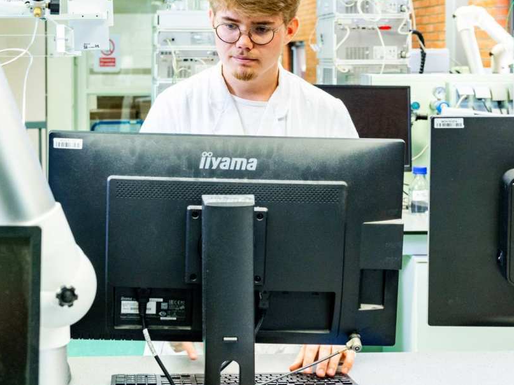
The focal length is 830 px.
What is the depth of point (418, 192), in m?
3.04
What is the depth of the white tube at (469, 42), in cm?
412.9
